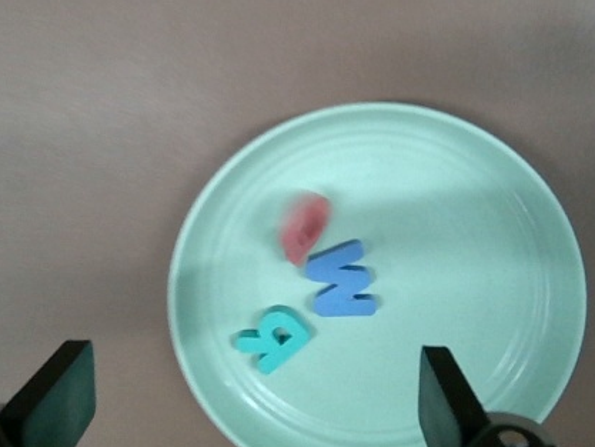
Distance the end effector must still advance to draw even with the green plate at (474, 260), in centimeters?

12 centimeters

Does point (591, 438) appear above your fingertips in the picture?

no

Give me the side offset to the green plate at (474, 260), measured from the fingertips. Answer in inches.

4 inches right

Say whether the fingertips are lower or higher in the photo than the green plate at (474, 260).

lower

